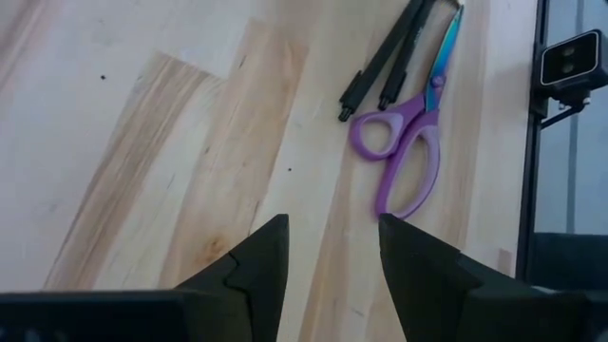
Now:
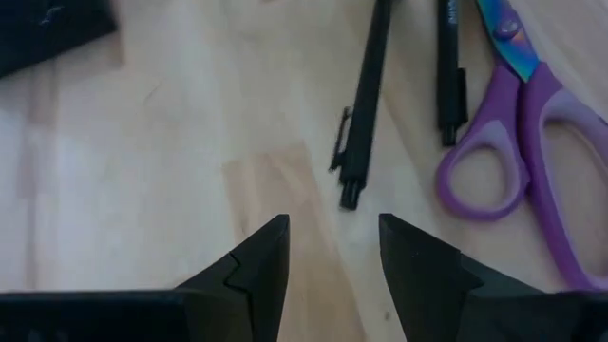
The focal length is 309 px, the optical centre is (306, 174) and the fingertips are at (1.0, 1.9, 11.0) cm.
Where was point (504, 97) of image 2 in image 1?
[413, 109]
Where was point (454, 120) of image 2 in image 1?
[391, 97]
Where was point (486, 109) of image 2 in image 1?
[402, 107]
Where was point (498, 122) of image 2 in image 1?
[402, 117]
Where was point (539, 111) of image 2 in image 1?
[419, 127]
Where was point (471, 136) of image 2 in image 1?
[387, 113]
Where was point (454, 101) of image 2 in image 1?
[395, 88]
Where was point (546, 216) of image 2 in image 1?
[389, 172]
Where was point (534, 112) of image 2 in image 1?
[417, 126]
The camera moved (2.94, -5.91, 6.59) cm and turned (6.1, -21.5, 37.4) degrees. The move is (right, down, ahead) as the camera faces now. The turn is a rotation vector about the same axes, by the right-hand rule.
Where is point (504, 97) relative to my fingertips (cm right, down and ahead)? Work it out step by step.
In image 1: (413, 109)
Lens distortion: small
Without the rotation = (413, 109) rotated by (-6.1, 21.5, -37.4) degrees = (486, 32)
Parallax in y = 32 − 97 = -65 px
Pixels from centre = 32 − 174 = -142 px
Depth = (focal length × move down − pixels from centre × move ahead) / parallax = (309 × (-5.91) − (-142) × 6.59) / (-65) = (-1826.19 − (-935.78)) / (-65) = -890.41 / (-65) = 13.7 cm
Right of the camera ≈ 8.9 cm
Down from the camera ≈ -3.5 cm
From the fingertips = (right, down, depth) − fingertips = (8.9, -3.5, 13.7) − (1.0, 1.9, 11.0) = (7.9, -5.4, 2.7) cm
Would the fingertips close on that exact spot? no
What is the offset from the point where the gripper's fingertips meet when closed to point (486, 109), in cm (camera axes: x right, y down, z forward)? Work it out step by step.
In image 1: (402, 107)
Lens distortion: small
Without the rotation = (402, 107) rotated by (-6.1, 21.5, -37.4) degrees = (473, 40)
Parallax in y = 40 − 109 = -69 px
Pixels from centre = 40 − 174 = -134 px
Depth = (focal length × move down − pixels from centre × move ahead) / parallax = (309 × (-5.91) − (-134) × 6.59) / (-69) = (-1826.19 − (-883.06)) / (-69) = -943.13 / (-69) = 13.7 cm
Right of the camera = (x − centre x) × depth / focal length = (486 − 306) × 13.7 / 309 = 8.0 cm
Down from the camera = (y − centre y) × depth / focal length = (109 − 174) × 13.7 / 309 = -2.9 cm
From the fingertips = (right, down, depth) − fingertips = (8.0, -2.9, 13.7) − (1.0, 1.9, 11.0) = (7.0, -4.8, 2.7) cm
Would the fingertips close on that exact spot? no
